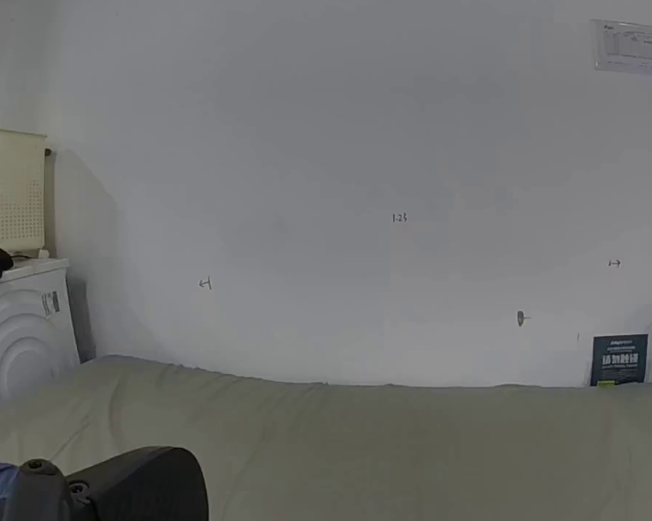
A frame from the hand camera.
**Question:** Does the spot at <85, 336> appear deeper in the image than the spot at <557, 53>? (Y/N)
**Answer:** Y

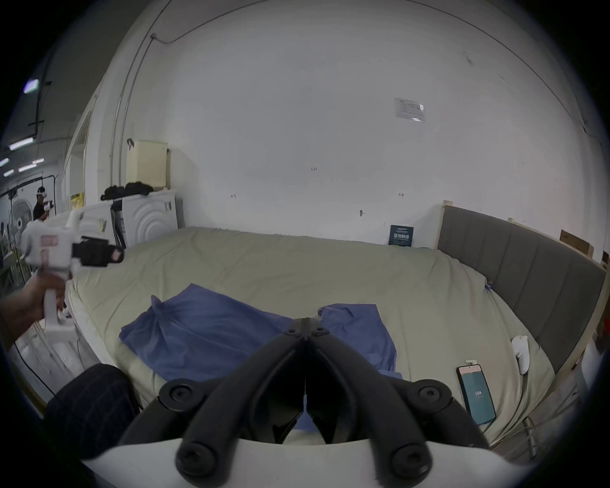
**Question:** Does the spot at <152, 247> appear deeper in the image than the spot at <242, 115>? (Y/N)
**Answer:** N

